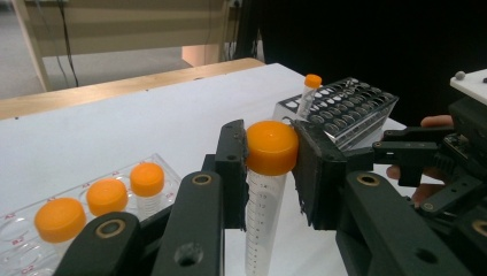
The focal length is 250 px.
1. Suppose someone at the camera is told the orange-capped tube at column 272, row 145 is leftward of the orange screw cap at column 147, row 173. Were they told the truth? Answer in JSON.
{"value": "no"}
2. Assuming they are the same real size, which would fill more of this camera's frame, the orange-capped tube or the orange screw cap at column 147, row 173? Answer in JSON.
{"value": "the orange-capped tube"}
3. For an arm entering from the left edge of the camera's view, which of the orange screw cap at column 147, row 173 or the orange-capped tube is first in line? Answer in JSON.
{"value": "the orange screw cap"}
4. A robot must reject the incorrect claim about distance to the camera. Which does it reject: the orange-capped tube is nearer or the orange screw cap at column 147, row 173 is nearer? Answer in JSON.
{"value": "the orange screw cap is nearer"}
